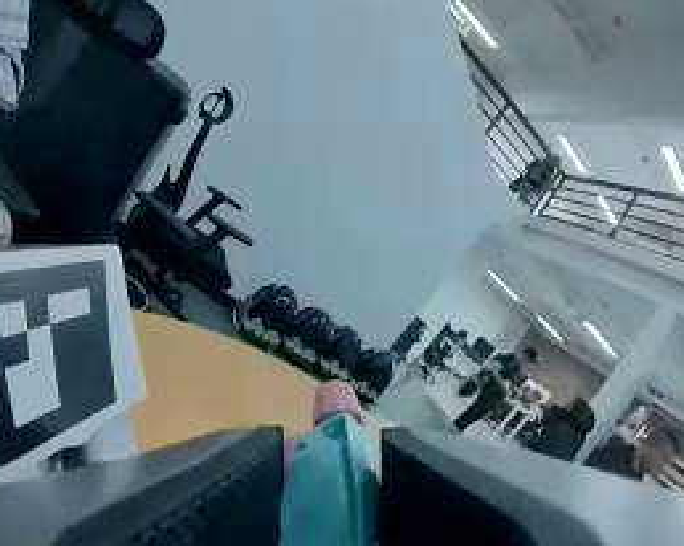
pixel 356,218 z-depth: 295 cm.
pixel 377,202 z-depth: 299 cm.
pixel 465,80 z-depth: 292 cm.
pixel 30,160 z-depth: 109 cm.
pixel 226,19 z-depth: 205 cm.
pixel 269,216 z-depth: 264 cm.
